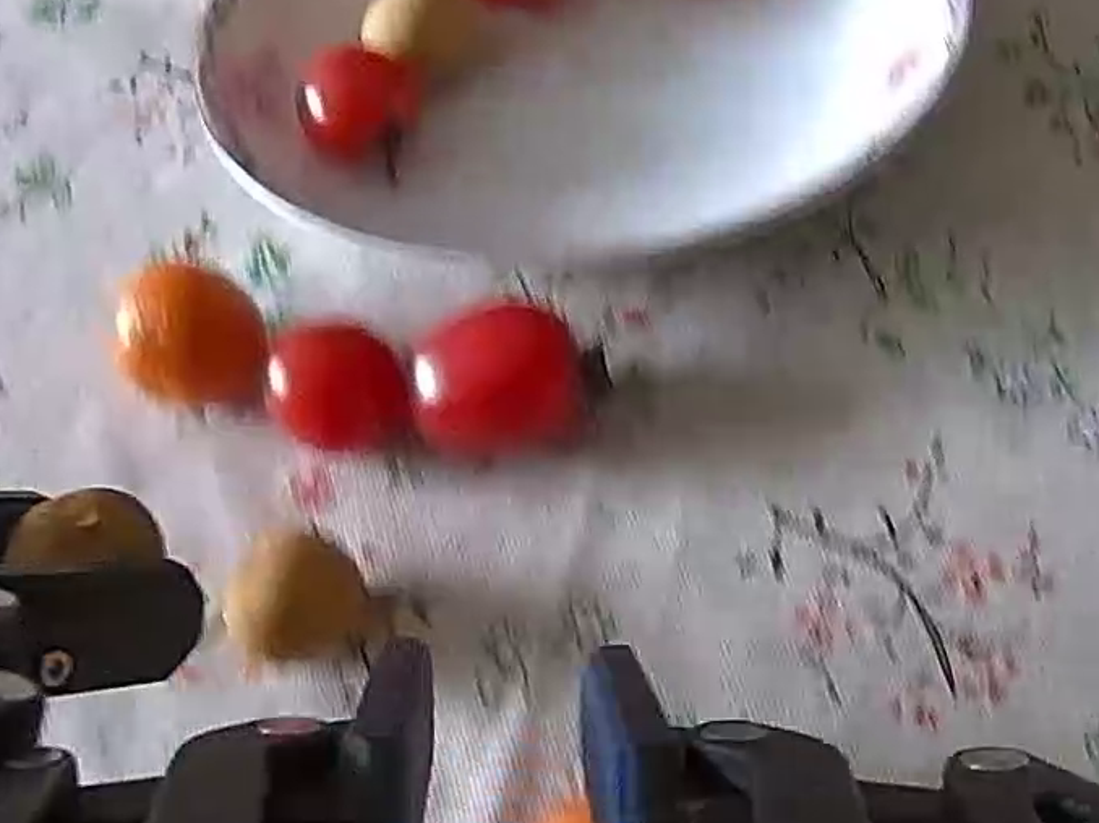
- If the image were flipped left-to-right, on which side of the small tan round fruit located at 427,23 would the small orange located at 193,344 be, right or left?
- right
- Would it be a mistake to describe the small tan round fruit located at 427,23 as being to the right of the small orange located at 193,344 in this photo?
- no
